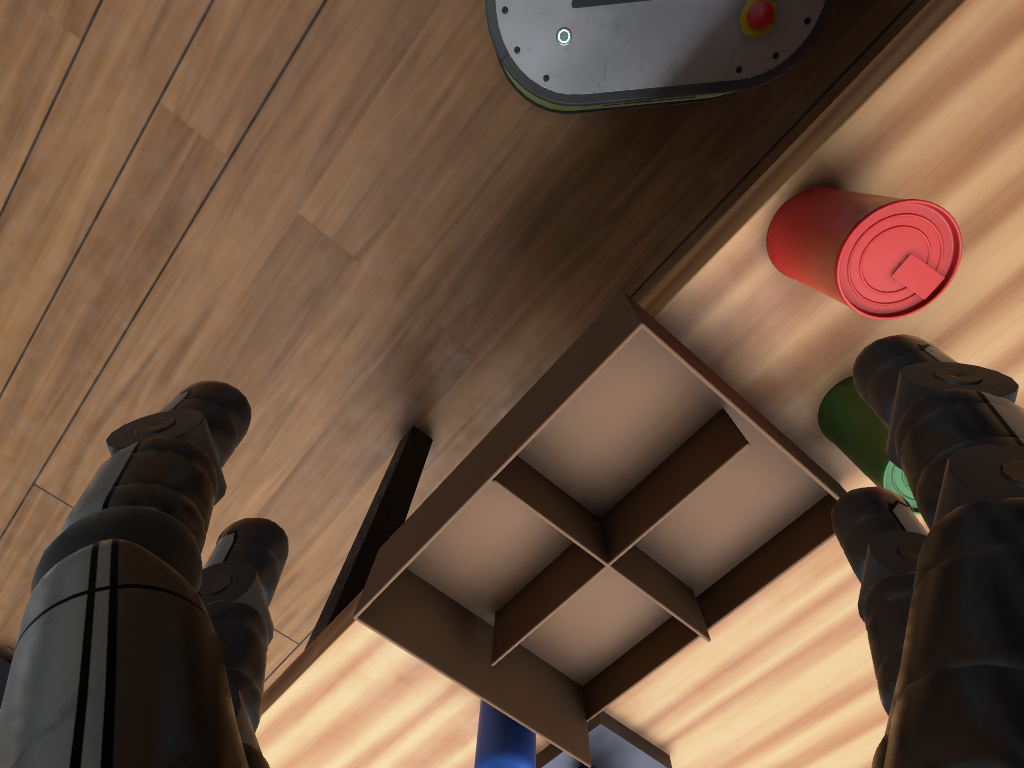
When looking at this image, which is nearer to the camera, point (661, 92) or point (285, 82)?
point (661, 92)

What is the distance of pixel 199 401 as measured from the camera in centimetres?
11.9

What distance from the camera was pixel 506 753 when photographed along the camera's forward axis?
0.473m

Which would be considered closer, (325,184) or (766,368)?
(766,368)

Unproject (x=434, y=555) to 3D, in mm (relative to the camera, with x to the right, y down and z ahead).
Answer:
(-67, 147, 498)

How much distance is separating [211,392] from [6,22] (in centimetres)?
136.7

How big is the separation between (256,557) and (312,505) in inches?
52.58

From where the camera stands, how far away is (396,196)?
43.37 inches

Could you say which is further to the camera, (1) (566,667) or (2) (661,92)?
(2) (661,92)

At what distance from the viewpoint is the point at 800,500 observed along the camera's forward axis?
0.464 meters

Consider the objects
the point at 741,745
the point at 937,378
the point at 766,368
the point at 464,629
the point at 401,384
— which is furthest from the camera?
the point at 401,384

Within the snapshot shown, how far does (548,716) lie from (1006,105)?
0.544 metres

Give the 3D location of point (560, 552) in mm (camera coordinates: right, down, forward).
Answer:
(41, 143, 492)

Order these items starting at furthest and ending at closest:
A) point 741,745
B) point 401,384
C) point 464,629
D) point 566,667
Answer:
1. point 401,384
2. point 741,745
3. point 566,667
4. point 464,629

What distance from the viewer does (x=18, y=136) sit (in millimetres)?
1085

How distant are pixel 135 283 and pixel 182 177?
0.819 ft

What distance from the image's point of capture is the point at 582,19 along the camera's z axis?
0.767 meters

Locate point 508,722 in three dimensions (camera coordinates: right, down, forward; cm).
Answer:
(-0.3, 29.1, 49.8)

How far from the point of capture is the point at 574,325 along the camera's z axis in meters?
1.185

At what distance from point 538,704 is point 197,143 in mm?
1110

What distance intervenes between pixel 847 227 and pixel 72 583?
341 mm

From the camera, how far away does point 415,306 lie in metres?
1.182

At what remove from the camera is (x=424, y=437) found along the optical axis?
4.186 ft
